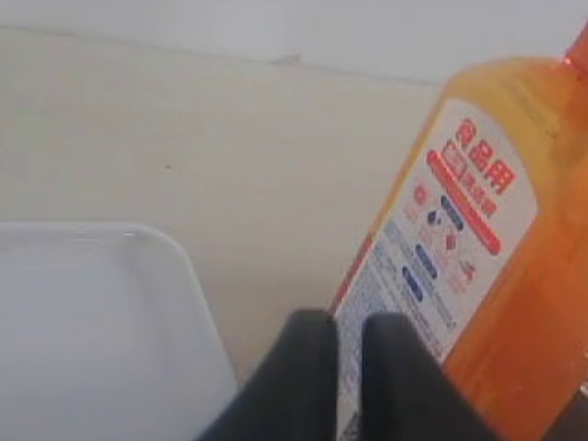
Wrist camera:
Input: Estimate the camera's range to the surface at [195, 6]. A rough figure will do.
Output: 26in.
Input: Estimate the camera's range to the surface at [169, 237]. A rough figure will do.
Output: 19in.
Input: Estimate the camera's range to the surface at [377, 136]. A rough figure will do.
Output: 26in.
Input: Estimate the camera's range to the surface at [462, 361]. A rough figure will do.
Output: 13in.
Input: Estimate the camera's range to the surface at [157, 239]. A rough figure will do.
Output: 19in.
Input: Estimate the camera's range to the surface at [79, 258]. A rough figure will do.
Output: 18in.
